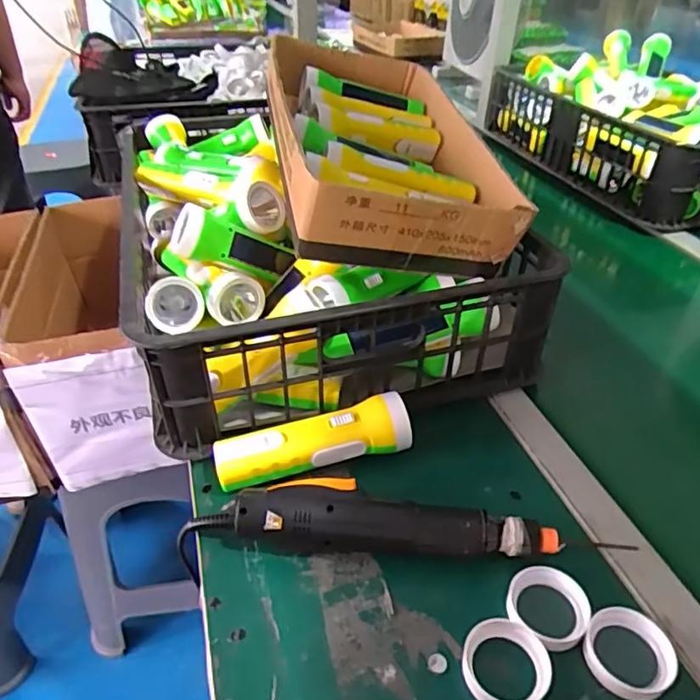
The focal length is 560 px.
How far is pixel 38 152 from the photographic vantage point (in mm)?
1795

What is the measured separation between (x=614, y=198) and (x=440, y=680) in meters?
0.902

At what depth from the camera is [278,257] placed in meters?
0.619

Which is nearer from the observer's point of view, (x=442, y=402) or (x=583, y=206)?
(x=442, y=402)

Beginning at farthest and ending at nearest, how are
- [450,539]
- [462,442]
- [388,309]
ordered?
1. [462,442]
2. [388,309]
3. [450,539]

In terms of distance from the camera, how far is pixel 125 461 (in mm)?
784

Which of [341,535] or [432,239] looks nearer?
[341,535]

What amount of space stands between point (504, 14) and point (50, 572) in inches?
65.19

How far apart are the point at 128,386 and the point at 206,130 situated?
419 mm

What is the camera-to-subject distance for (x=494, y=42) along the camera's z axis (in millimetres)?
1428

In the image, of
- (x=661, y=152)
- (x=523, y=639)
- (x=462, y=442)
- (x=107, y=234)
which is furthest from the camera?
(x=107, y=234)

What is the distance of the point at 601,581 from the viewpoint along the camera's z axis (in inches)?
16.21

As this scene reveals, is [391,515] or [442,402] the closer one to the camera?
[391,515]

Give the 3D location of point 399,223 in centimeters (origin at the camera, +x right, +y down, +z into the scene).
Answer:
(4.4, -11.1, 49.6)

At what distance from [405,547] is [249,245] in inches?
13.75

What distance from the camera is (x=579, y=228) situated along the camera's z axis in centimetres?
107.4

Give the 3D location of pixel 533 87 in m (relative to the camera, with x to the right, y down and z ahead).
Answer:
(0.371, -0.528, 1.135)

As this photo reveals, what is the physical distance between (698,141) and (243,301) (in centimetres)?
73.1

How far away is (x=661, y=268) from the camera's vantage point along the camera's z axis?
1002 mm

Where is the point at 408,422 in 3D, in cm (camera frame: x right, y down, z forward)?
(5.3, 6.6, 51.2)

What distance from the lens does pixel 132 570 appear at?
1293 millimetres

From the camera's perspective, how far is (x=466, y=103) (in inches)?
61.86

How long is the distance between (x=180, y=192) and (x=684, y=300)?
2.882 feet
